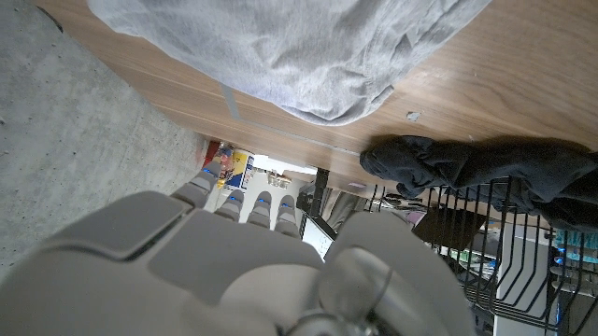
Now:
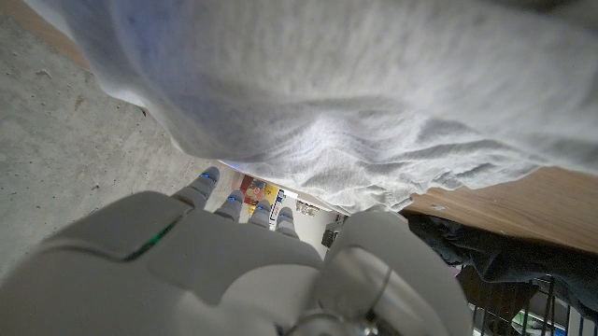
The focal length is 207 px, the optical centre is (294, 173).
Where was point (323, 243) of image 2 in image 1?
[298, 206]
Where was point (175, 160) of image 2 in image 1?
[118, 108]
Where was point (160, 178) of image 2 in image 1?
[100, 129]
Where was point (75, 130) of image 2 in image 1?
out of view
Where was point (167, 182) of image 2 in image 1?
[111, 135]
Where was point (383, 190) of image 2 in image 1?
[363, 78]
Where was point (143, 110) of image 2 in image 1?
[58, 24]
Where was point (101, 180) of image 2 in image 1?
[7, 114]
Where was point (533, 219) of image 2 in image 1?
[506, 98]
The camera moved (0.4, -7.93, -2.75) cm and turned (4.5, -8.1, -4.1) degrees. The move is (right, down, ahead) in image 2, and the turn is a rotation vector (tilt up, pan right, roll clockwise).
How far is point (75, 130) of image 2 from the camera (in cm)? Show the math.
In image 1: out of view, so can't triangulate
Depth ≈ 27.5 cm
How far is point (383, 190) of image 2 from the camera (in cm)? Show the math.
In image 1: (363, 78)
Lens distortion: small, but non-square pixels can throw off triangulation
Depth ≈ 21.8 cm
